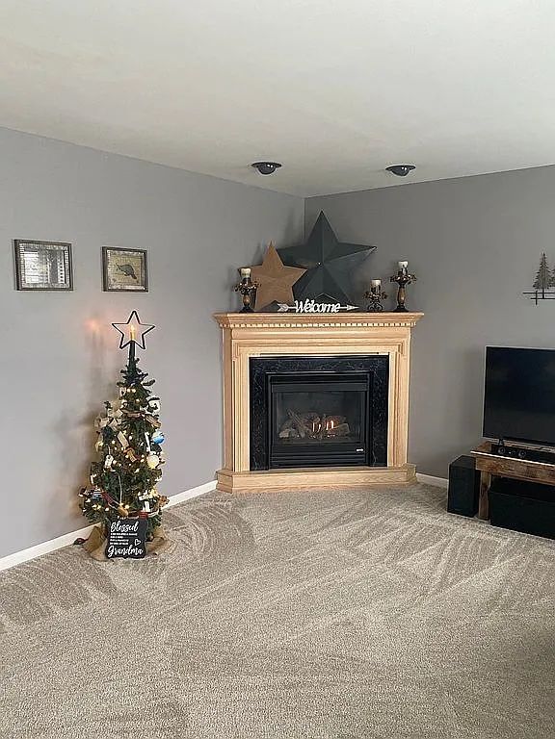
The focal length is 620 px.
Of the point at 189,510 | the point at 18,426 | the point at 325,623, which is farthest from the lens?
the point at 189,510

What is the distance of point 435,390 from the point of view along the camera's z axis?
5109mm

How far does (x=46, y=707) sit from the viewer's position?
2.42 meters

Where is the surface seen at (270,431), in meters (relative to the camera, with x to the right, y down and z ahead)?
(-0.06, 0.51, 5.11)

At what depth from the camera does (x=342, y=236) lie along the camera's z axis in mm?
5465

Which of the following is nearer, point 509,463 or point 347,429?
point 509,463

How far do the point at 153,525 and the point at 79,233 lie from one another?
6.16 feet

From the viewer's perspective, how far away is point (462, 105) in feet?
9.78

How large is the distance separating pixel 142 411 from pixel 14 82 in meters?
1.90

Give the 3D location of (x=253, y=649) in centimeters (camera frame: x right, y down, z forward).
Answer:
(-11, 126, 281)

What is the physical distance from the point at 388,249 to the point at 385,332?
73 cm

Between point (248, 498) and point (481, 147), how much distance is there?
9.74ft

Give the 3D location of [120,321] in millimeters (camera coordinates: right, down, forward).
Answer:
(-1061, -323, 4219)

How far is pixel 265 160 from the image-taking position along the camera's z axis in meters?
4.15

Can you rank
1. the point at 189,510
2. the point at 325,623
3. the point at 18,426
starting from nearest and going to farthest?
1. the point at 325,623
2. the point at 18,426
3. the point at 189,510

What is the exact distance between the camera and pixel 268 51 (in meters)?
2.31

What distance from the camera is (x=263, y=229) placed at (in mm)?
5305

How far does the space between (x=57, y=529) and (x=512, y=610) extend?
2.69 metres

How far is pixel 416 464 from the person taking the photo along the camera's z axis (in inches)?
208

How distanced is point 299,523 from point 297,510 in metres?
0.27

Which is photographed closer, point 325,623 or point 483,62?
point 483,62

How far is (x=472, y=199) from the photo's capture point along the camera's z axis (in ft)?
15.6

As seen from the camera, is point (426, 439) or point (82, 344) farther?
point (426, 439)
